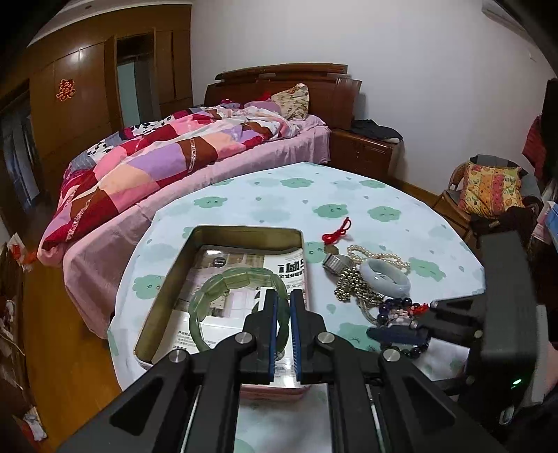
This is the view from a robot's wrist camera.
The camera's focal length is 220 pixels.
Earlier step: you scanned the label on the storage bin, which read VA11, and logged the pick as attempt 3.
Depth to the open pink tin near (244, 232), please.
Approx. 0.29 meters.
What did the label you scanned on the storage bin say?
The storage bin's label read VA11.
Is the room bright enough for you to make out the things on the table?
Yes, the room is well lit and the things on the table are easy to see.
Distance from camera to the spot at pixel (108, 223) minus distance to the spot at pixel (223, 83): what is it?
Approx. -1.52 meters.
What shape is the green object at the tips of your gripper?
It is ring-shaped, with an open centre.
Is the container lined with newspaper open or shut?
Open
